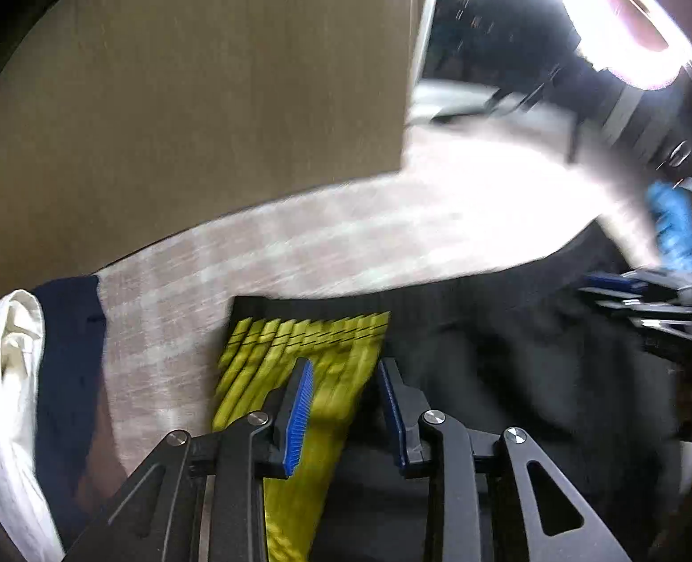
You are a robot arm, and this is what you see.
[request] Could you check if the point at x=131, y=166 is closer to the camera than 8 centimetres?
1) Yes
2) No
[reply] 2
[request] Let me know the depth of the point at x=192, y=410.
1) 35 centimetres
2) 17 centimetres
3) 145 centimetres
4) 71 centimetres
[reply] 2
[request] whats closer to the camera the point at x=472, y=224 or the point at x=188, y=310
1) the point at x=188, y=310
2) the point at x=472, y=224
[reply] 1
[request] Give me the range from the camera to the point at x=180, y=208.
1) 35 centimetres
2) 55 centimetres
3) 22 centimetres
[reply] 3
[request] how far is it the point at x=131, y=166 to the point at x=472, y=224
1) 49 centimetres
2) 34 centimetres
3) 72 centimetres
4) 23 centimetres
[reply] 2
[request] What's the length of the vector from the point at x=192, y=410 to the point at x=188, y=310?
1) 16 centimetres
2) 9 centimetres
[reply] 2
[request] From the camera's point of view, is the point at x=216, y=154 or the point at x=553, y=160 farther away?
1) the point at x=216, y=154
2) the point at x=553, y=160
[reply] 2
